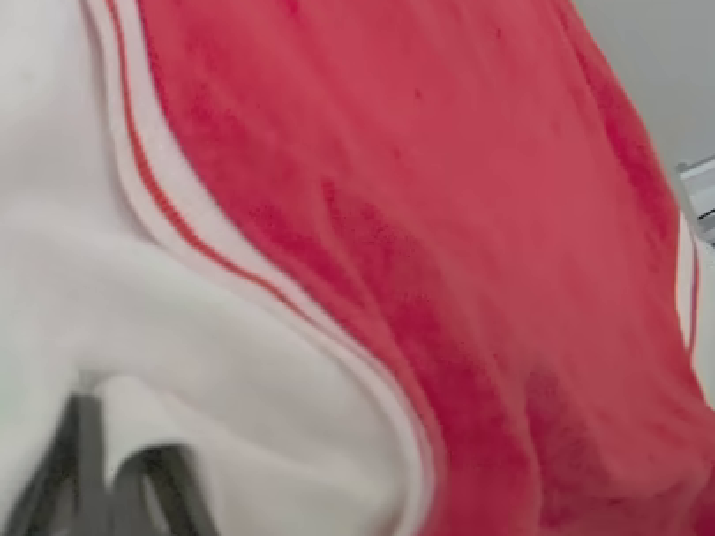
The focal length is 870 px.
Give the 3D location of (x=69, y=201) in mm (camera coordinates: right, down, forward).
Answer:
(-40, -9, 118)

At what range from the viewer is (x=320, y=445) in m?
0.132

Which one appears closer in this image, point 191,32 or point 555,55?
point 191,32

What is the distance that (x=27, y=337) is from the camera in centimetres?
10.4

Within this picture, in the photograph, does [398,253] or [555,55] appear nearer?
[398,253]

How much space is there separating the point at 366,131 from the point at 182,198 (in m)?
0.055

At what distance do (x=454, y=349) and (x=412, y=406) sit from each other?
0.063 ft

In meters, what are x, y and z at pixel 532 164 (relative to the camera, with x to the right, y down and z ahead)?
(0.045, -0.028, 0.261)

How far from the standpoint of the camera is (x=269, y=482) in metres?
0.122

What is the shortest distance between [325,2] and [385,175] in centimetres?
3.9

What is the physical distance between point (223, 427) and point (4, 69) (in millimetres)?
58

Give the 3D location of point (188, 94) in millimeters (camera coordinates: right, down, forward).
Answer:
(-27, -28, 139)

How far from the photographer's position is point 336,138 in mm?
163

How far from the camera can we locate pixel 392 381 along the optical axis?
145 mm

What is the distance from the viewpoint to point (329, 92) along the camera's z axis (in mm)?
171

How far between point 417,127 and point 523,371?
2.21 inches

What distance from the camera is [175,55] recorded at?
0.139 metres

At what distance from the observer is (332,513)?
0.424 ft

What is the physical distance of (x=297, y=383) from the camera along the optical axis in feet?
0.434

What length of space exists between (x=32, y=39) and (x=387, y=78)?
9.5 cm
